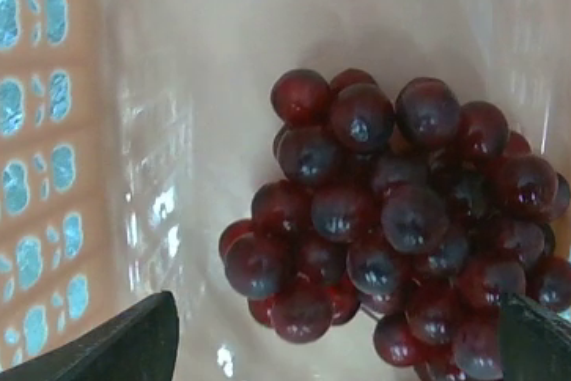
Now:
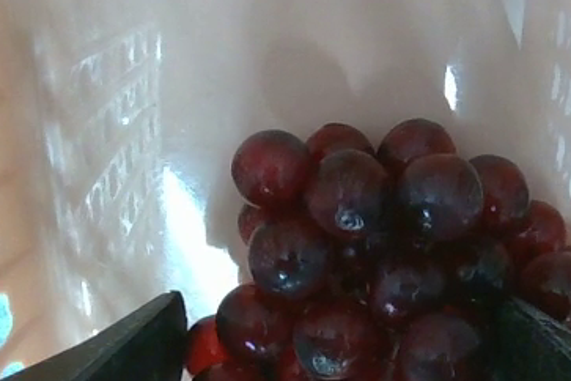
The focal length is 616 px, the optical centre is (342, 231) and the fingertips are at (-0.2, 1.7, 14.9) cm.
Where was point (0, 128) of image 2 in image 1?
[86, 82]
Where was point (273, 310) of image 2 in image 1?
[295, 197]
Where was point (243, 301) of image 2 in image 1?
[273, 191]
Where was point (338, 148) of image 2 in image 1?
[353, 84]
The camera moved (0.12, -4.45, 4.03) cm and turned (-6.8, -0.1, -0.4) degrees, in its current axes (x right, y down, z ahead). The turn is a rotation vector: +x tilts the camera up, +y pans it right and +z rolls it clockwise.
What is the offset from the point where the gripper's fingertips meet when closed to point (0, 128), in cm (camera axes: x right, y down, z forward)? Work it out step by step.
Match in image 1: (86, 82)
Lens distortion: small
With the camera's turn undone = (86, 82) rotated by (6.8, 0.1, 0.4) degrees = (79, 0)
Parallax in y = 0 − 128 = -128 px
Pixels from centre = 0 − 231 = -231 px
Depth = (focal length × move down − pixels from centre × move ahead) / parallax = (616 × (-4.45) − (-231) × 4.03) / (-128) = (-2741.2 − (-930.93)) / (-128) = -1810.27 / (-128) = 14.1 cm
Right of the camera = (x − centre x) × depth / focal length = (0 − 342) × 14.1 / 616 = -7.8 cm
Down from the camera = (y − centre y) × depth / focal length = (128 − 231) × 14.1 / 616 = -2.4 cm
Offset = (right, down, depth) − fingertips = (-7.8, -2.4, 14.1) − (-0.2, 1.7, 14.9) = (-7.6, -4.1, -0.8) cm
Between the fingers? no
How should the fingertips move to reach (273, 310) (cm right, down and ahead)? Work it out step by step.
Match in image 1: (295, 197)
Lens distortion: small
With the camera's turn undone = (295, 197) rotated by (6.8, 0.1, 0.4) degrees = (296, 123)
Parallax in y = 123 − 310 = -187 px
Pixels from centre = 123 − 231 = -108 px
Depth = (focal length × move down − pixels from centre × move ahead) / parallax = (616 × (-4.45) − (-108) × 4.03) / (-187) = (-2741.2 − (-435.24)) / (-187) = -2305.96 / (-187) = 12.3 cm
Right of the camera = (x − centre x) × depth / focal length = (273 − 342) × 12.3 / 616 = -1.4 cm
Down from the camera = (y − centre y) × depth / focal length = (310 − 231) × 12.3 / 616 = 1.6 cm
Offset = (right, down, depth) − fingertips = (-1.4, 1.6, 12.3) − (-0.2, 1.7, 14.9) = (-1.2, -0.1, -2.6) cm
Between the fingers? no
